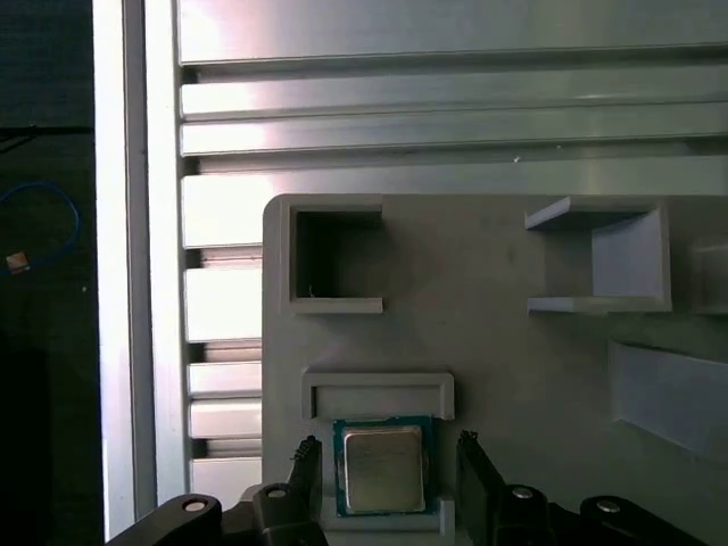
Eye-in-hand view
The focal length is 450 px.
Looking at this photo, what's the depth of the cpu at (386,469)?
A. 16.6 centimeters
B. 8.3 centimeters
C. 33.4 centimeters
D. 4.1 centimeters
A
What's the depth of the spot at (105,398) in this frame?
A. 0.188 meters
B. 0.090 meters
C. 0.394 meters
A
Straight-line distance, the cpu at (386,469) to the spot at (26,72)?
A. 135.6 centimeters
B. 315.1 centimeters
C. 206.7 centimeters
A
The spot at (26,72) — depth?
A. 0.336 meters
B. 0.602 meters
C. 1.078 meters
C
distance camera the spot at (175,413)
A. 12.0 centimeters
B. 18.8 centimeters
B
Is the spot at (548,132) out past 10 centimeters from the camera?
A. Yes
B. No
A
